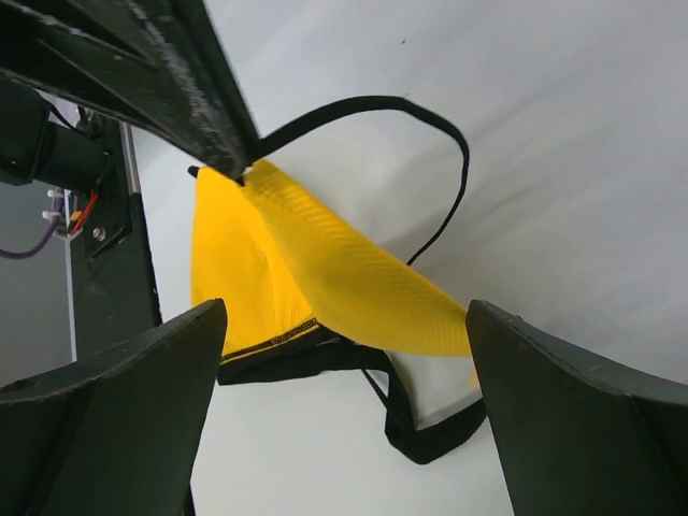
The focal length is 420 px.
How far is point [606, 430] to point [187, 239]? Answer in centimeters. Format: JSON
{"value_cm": 37.1}
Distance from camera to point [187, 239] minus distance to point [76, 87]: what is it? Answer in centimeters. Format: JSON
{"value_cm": 26.2}
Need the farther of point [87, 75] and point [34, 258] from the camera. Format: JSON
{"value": "point [34, 258]"}
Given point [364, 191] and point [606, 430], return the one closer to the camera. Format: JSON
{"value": "point [606, 430]"}
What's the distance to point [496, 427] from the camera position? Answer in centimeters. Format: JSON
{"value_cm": 12.3}
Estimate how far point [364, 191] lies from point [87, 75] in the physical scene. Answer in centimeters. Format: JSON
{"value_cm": 19.6}
